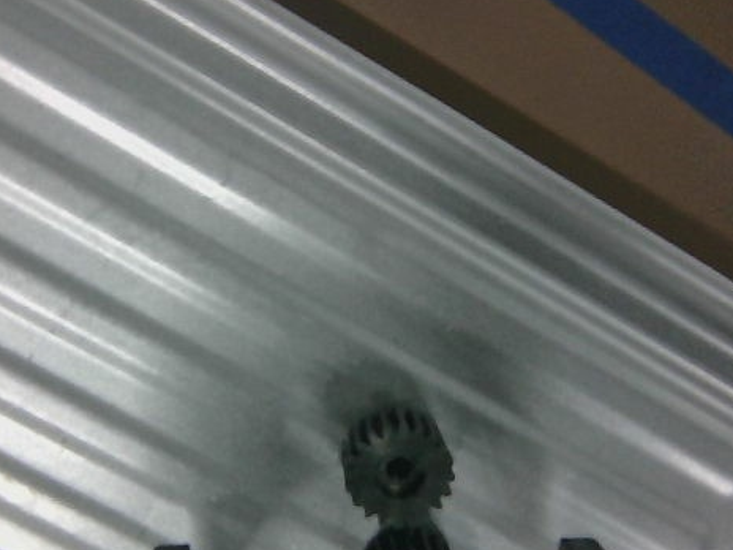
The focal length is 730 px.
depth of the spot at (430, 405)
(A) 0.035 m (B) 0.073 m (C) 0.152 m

(C)

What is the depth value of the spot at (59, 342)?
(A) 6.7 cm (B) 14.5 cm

(B)

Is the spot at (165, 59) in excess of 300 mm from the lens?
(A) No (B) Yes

(A)

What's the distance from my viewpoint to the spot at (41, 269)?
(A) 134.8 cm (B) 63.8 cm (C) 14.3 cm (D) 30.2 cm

(C)

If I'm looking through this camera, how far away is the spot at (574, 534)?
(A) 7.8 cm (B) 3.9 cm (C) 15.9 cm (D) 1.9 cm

(C)

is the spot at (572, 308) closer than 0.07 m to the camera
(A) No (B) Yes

(A)

